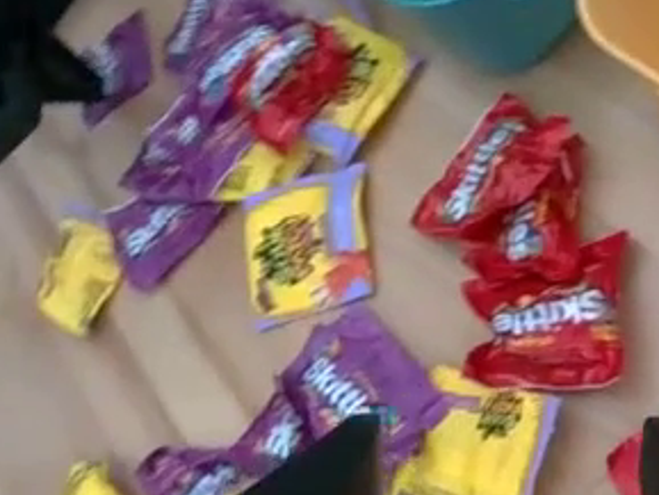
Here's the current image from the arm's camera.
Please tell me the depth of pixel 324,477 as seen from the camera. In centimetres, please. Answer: 8.0 centimetres
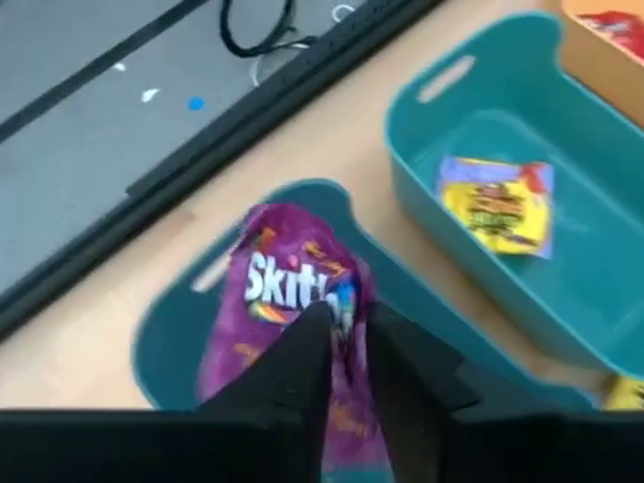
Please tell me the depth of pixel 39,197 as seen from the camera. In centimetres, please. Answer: 132.9 centimetres
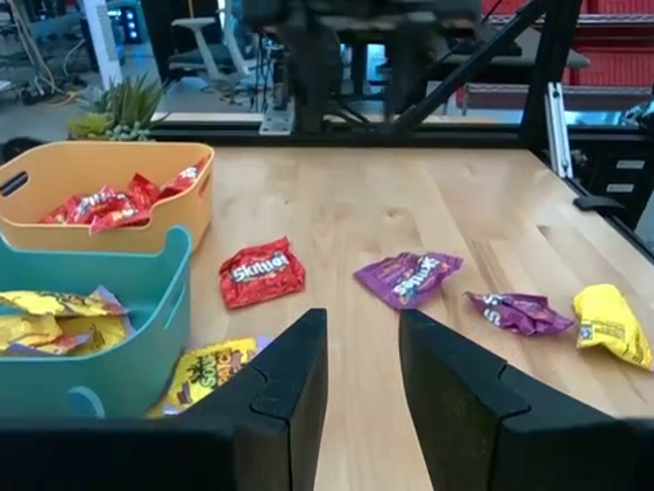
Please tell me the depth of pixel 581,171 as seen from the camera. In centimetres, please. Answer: 74.8 centimetres
